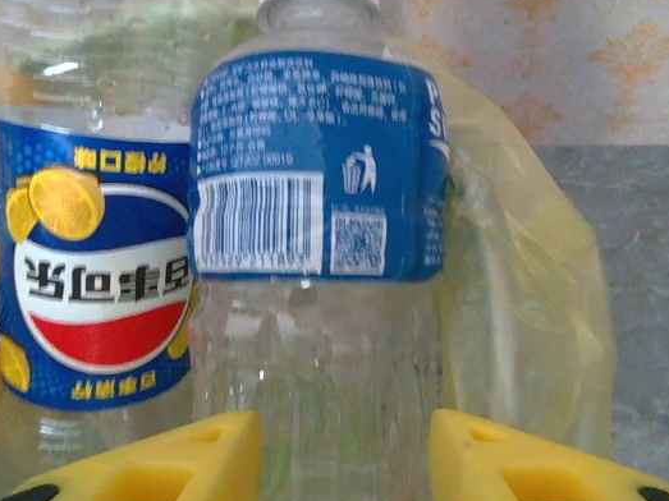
### Estimate the distance between the camera and the Pepsi-labelled bottle located at [91, 262].
It's about 5.1 in away.

### the spot at pixel [517, 68] further than 7 in from cam
Answer yes or no.
Yes.

### Give me the range from the camera to the spot at pixel [85, 387].
Maybe 5.3 in.

### Say which is more distant from the camera: the spot at pixel [568, 74] or the spot at pixel [463, 444].
the spot at pixel [568, 74]

### Tell me by how much the spot at pixel [509, 100] is farther from the camera than the spot at pixel [42, 124].
Around 11.0 in deeper.

### Is the spot at pixel [7, 234] more distant from the camera than 3 in? Answer yes or no.
Yes.

### How far is the spot at pixel [509, 100] away from the Pepsi-labelled bottle located at [91, 262]?
Estimated: 14.3 in.

